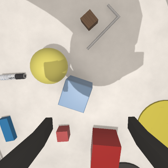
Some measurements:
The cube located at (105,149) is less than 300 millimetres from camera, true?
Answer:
yes
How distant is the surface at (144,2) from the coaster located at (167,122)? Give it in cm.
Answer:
21.9 centimetres
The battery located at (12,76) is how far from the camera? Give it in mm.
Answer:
219 millimetres
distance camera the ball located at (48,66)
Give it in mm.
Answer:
165 millimetres
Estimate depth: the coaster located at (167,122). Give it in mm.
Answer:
226 millimetres
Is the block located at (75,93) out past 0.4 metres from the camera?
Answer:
no
